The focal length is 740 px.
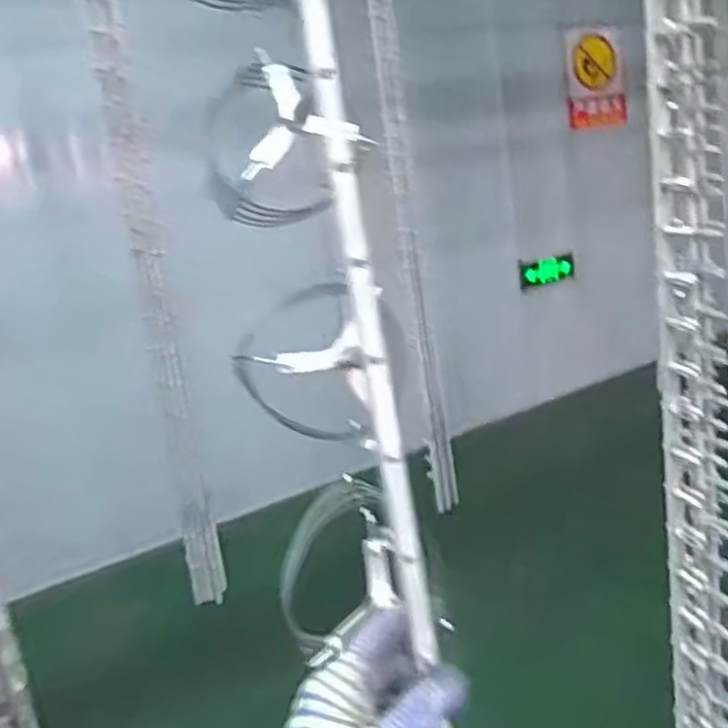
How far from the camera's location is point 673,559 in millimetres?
942

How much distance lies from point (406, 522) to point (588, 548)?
2.287 m

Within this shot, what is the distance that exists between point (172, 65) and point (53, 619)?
1.258 m

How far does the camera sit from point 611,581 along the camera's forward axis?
250.7 centimetres

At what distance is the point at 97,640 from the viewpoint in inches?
78.32

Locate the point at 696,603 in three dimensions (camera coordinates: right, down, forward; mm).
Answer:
(436, 302, 960)

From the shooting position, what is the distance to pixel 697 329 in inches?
33.31

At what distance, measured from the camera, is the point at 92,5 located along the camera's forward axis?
1.393 m

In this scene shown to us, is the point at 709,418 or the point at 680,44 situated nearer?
the point at 680,44

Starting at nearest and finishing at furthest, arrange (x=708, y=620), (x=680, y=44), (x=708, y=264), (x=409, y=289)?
(x=680, y=44) → (x=708, y=264) → (x=708, y=620) → (x=409, y=289)

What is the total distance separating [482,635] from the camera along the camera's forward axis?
8.587 feet

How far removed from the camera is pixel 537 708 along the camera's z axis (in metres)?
2.540

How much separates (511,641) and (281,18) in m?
2.064

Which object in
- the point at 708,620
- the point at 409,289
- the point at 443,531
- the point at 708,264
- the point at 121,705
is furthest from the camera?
the point at 443,531

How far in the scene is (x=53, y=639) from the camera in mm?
1902

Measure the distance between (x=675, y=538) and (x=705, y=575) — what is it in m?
0.065

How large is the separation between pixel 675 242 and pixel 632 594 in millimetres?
1969

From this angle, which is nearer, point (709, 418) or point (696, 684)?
point (709, 418)

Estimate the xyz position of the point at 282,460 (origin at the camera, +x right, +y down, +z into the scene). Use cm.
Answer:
(-21.6, 27.2, 240.2)

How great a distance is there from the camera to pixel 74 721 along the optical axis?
6.457 ft

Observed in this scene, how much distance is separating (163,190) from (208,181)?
0.131 meters

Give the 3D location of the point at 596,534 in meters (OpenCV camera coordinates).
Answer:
(0.798, 0.552, 2.500)

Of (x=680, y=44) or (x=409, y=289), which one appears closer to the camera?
(x=680, y=44)
